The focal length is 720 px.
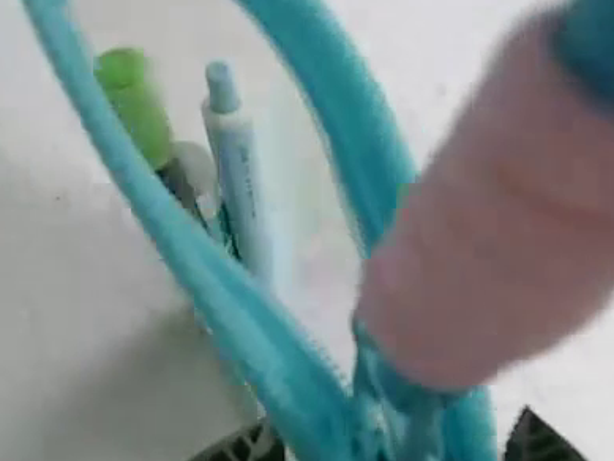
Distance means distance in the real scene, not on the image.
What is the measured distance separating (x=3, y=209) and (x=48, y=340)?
0.053 meters

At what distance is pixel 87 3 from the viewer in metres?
0.297

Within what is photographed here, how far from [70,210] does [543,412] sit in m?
0.214

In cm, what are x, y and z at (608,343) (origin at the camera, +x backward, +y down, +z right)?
(-31.5, 5.0, 13.3)

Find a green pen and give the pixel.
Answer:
(139, 101)

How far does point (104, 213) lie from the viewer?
11.22 inches

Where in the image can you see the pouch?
(265, 322)

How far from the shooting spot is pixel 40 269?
27.8 centimetres

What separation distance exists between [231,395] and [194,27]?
0.496ft

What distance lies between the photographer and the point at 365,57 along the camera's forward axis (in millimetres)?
313

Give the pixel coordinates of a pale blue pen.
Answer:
(237, 179)

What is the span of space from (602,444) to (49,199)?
0.828 ft

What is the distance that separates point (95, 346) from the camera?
0.277 m

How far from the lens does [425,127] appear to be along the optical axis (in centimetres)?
31.3

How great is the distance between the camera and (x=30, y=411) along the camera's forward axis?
0.886 ft

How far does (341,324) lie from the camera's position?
29.5 cm

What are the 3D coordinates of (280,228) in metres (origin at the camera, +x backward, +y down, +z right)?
(-0.296, -0.001, -0.011)
